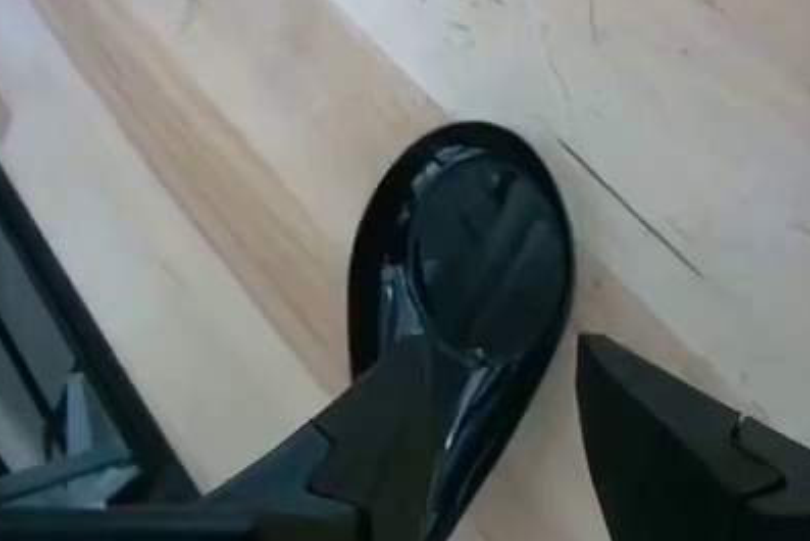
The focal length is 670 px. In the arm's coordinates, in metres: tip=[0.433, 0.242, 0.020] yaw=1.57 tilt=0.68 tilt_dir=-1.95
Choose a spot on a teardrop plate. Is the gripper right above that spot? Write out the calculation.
Teardrop plate: at (470, 272)
Where the gripper would land: (564, 349)
Gap right in the image ≈ -0.018 m
Gap up in the image ≈ 0.013 m
Image right, in the arm's axes = (cos(yaw), sin(yaw)) = (cos(1.57), sin(1.57)) = (0.001, 1.000)
Image up, in the arm's axes = (-sin(yaw), cos(yaw)) = (-1.000, 0.001)
Move = gap right * image right + gap up * image up = -0.018 * (0.001, 1.000) + 0.013 * (-1.000, 0.001) = (-0.013, -0.018) m
Goal = tip + move = (0.433, 0.242) + (-0.013, -0.018) = (0.420, 0.224) m
Distance to move = sqrt((-0.013)^2 + (-0.018)^2) = 0.022 m
Lined up (within 0.02 m)? 0.022 >= 0.02, so no
